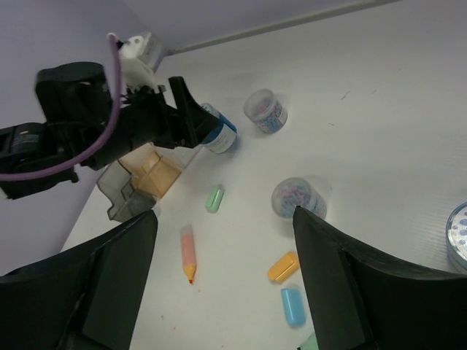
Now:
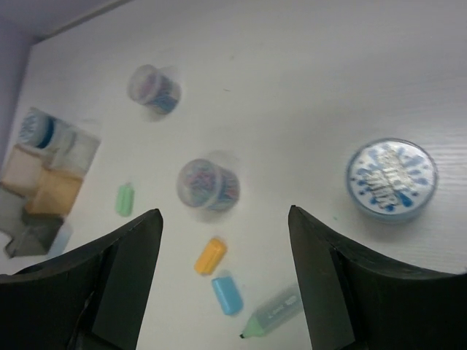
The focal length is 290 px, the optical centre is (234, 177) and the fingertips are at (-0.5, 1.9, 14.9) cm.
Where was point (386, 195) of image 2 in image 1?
out of view
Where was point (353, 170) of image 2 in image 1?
[456, 220]
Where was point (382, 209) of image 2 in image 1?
out of view
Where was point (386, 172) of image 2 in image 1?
out of view
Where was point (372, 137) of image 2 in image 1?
out of view
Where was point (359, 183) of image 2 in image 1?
[462, 232]
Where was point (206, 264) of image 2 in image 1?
[279, 273]
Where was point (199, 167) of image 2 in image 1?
[295, 184]
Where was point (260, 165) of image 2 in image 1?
[351, 198]
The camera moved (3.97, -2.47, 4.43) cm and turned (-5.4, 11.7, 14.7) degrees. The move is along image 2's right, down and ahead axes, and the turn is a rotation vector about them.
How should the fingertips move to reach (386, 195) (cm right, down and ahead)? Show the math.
In image 1: out of view, so can't triangulate
Depth by eye ~ 21.9 cm
Right of the camera = (x - centre x) * depth / focal length = (386 - 234) * 21.9 / 290 = 11.5 cm
Down from the camera = (y - centre y) * depth / focal length = (195 - 177) * 21.9 / 290 = 1.4 cm
From the fingertips = (right, down, depth) - fingertips = (11.5, 1.4, 21.9) - (-0.5, 1.9, 14.9) = (12.0, -0.5, 7.0) cm
Between the fingers? no
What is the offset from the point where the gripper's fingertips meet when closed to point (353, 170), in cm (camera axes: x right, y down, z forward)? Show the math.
In image 1: (456, 220)
Lens distortion: small
Without the rotation = (456, 220) rotated by (5.4, -11.7, -14.7) degrees = (374, 145)
Parallax in y = 145 - 170 = -25 px
Pixels from centre = 145 - 177 = -32 px
Depth = (focal length * move down - pixels from centre * move ahead) / parallax = (290 * (-2.47) - (-32) * 4.43) / (-25) = (-716.3 - (-141.76)) / (-25) = -574.54 / (-25) = 23.0 cm
Right of the camera = (x - centre x) * depth / focal length = (353 - 234) * 23.0 / 290 = 9.4 cm
Down from the camera = (y - centre y) * depth / focal length = (170 - 177) * 23.0 / 290 = -0.6 cm
From the fingertips = (right, down, depth) - fingertips = (9.4, -0.6, 23.0) - (-0.5, 1.9, 14.9) = (9.9, -2.5, 8.1) cm
Between the fingers? no
